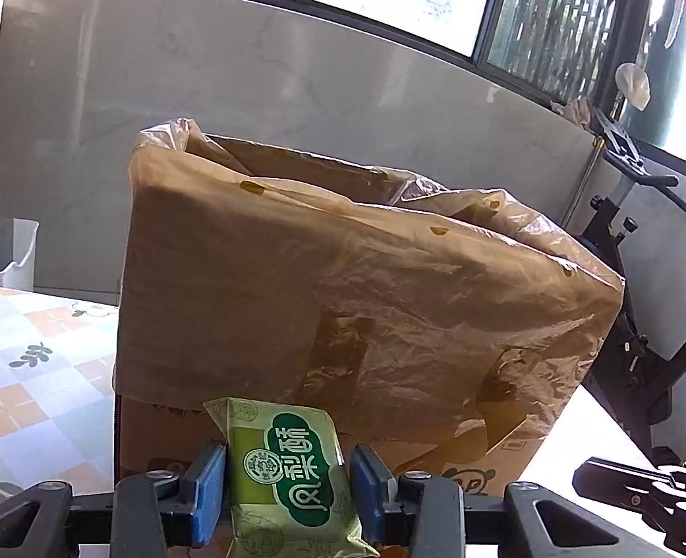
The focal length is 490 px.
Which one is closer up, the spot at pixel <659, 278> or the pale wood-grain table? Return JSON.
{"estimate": null}
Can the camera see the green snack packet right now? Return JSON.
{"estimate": true}
